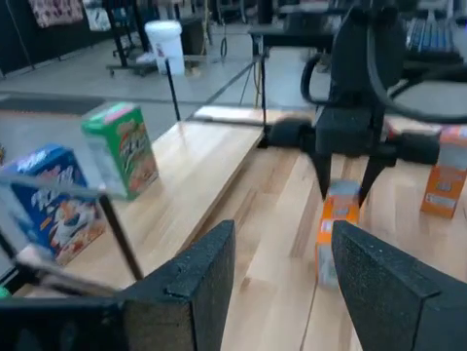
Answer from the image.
Tell me the sideways offset of the blue cereal box at column 59, row 218 relative to the end effector. Reply in plain English.
Answer: Laterally, the blue cereal box at column 59, row 218 lies away from the gripper tips by 22.9 cm to the left.
Along the viewing direction, how far away is the green cereal box at column 113, row 128? Reply in plain English.
Answer: From the look of it, the green cereal box at column 113, row 128 is 40.6 cm from the camera.
From the jaws, how far left or right is the green cereal box at column 113, row 128? Reply in plain English.
Answer: The lateral move that lines the hand up with the green cereal box at column 113, row 128 is 19.5 cm to the left.
